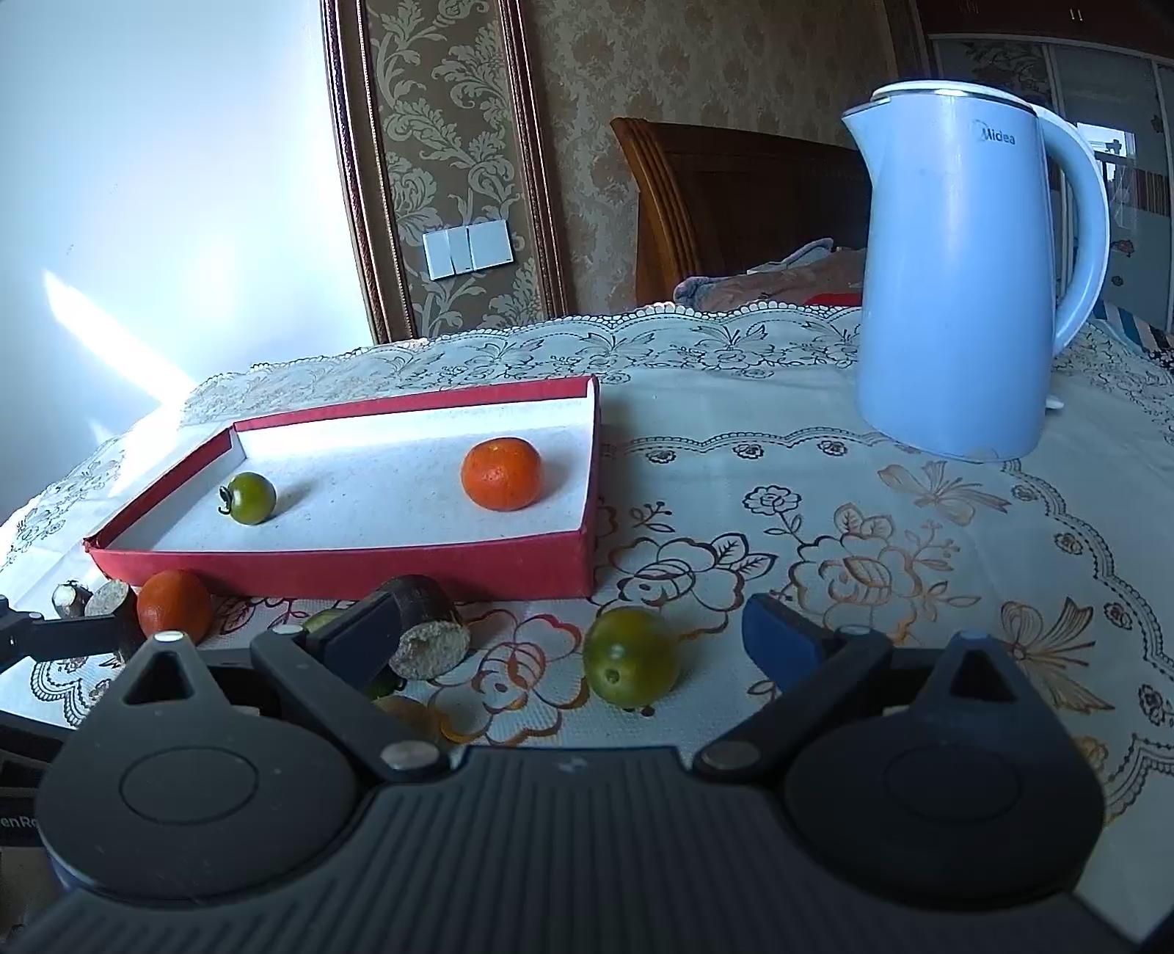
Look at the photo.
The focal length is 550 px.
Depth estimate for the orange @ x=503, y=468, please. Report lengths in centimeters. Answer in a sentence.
The orange @ x=503, y=468 lies at roughly 27.6 cm from the camera.
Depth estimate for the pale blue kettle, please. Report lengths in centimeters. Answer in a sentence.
The pale blue kettle lies at roughly 25.2 cm from the camera.
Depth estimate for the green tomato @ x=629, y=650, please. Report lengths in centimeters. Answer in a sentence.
The green tomato @ x=629, y=650 lies at roughly 16.1 cm from the camera.
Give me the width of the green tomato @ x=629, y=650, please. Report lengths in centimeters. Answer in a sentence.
For the green tomato @ x=629, y=650, the width is 3.1 cm.
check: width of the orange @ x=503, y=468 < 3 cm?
no
